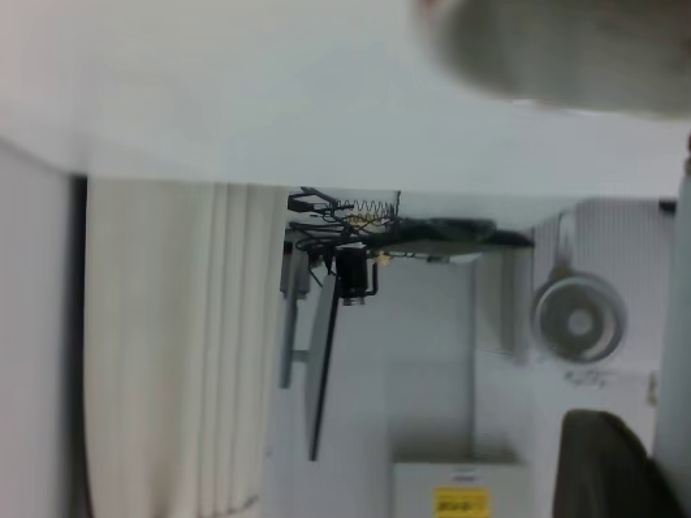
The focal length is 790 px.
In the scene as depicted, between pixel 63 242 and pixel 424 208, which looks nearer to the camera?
pixel 63 242

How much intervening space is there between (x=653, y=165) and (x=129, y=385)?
0.491 meters

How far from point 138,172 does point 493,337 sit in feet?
6.942

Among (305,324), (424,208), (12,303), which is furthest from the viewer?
(305,324)

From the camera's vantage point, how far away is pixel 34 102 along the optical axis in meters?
0.480

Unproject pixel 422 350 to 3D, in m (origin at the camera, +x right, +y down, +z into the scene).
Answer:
(0.259, 0.310, 2.672)

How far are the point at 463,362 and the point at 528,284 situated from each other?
1.120ft

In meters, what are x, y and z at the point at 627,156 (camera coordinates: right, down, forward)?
(0.193, -0.070, 0.547)

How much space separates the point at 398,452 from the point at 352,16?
244.3cm

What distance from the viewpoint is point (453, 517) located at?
2.625 meters

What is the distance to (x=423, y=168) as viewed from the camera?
2.025 ft

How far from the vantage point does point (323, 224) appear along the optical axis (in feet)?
4.987

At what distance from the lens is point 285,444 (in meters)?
2.643

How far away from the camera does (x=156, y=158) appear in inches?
24.80

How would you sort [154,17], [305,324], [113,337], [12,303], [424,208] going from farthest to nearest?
[305,324], [424,208], [113,337], [12,303], [154,17]

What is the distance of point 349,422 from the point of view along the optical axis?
8.701 feet

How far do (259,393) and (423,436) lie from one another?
1.902 meters

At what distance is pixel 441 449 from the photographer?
264.7cm

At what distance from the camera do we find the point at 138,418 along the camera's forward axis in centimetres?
74.4

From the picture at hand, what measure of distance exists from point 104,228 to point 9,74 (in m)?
0.318

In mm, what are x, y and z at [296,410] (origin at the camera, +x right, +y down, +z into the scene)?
(-156, 478, 2497)

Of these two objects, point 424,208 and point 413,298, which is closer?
point 424,208

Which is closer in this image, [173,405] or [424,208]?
[173,405]
